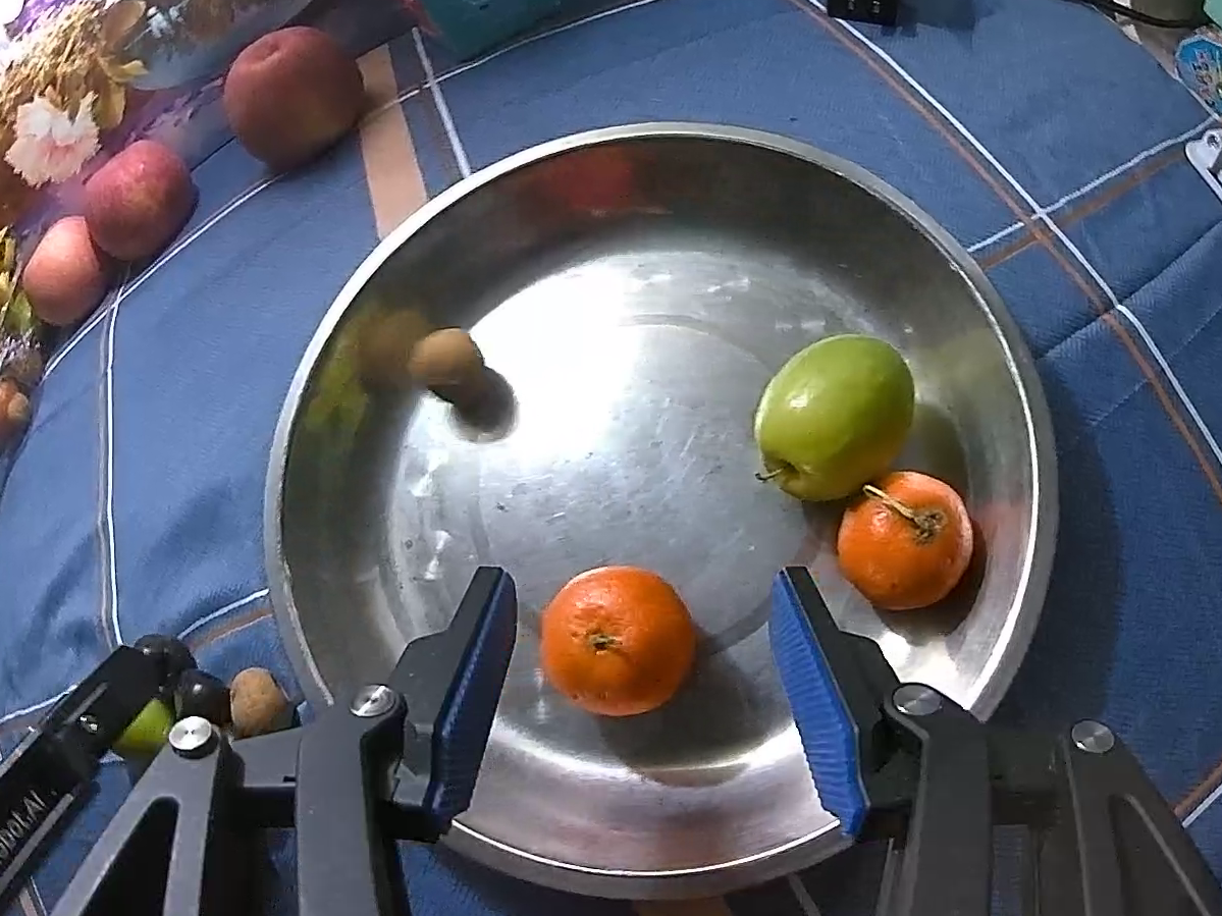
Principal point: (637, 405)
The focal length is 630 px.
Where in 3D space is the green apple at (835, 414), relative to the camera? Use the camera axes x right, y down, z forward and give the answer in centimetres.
(4.9, -0.2, 15.1)

